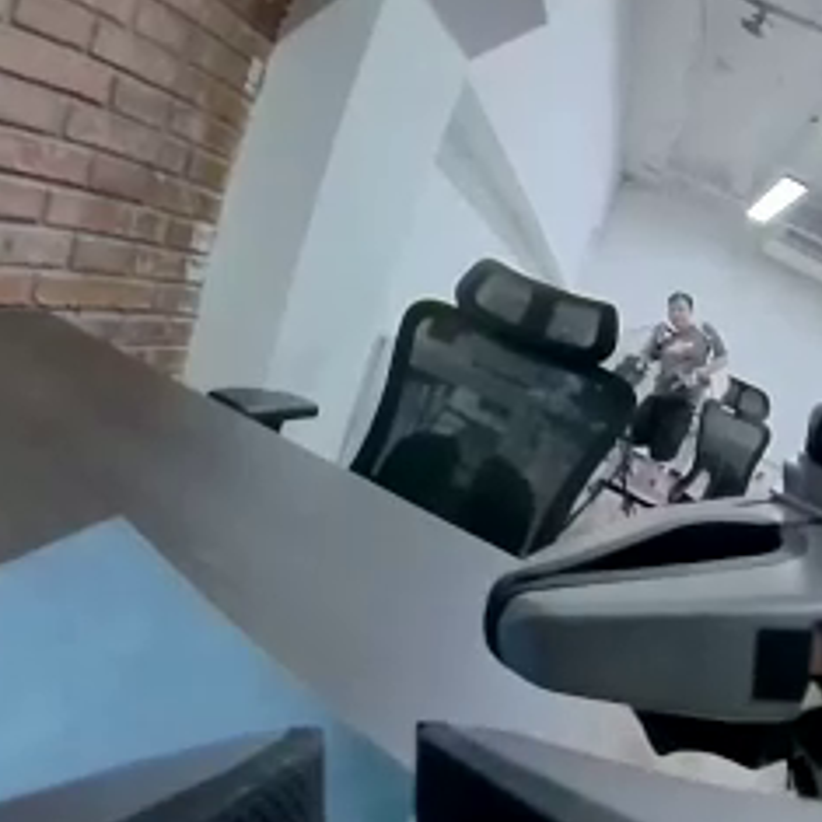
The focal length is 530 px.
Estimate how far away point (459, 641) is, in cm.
34.2
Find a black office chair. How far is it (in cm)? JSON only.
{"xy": [487, 404], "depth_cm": 110.3}
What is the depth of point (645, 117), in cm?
379.5
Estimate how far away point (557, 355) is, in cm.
109.0
